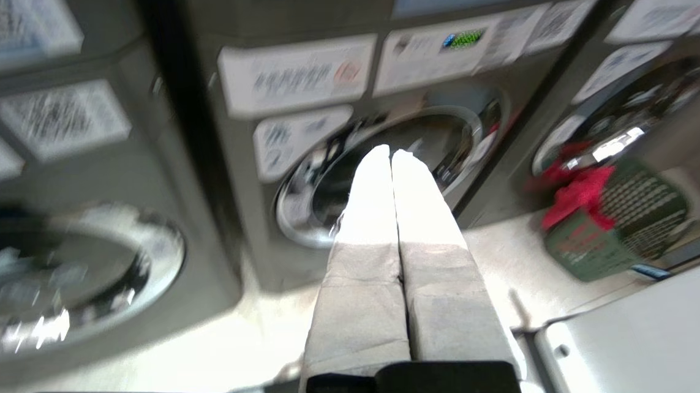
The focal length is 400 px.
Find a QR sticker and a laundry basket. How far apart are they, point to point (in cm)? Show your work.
QR sticker: at (66, 119), depth ≈ 44.2 cm
Laundry basket: at (643, 202), depth ≈ 144.4 cm
Difference in the image plane ≈ 137.6 cm
Depth difference = 144.4 − 44.2 = 100.2 cm
Total distance = √(difference in the image plane² + depth difference²) = √(137.6² + 100.2²) = 170.2 cm
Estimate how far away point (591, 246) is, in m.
1.301
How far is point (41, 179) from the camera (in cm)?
49.6
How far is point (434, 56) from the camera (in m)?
0.585
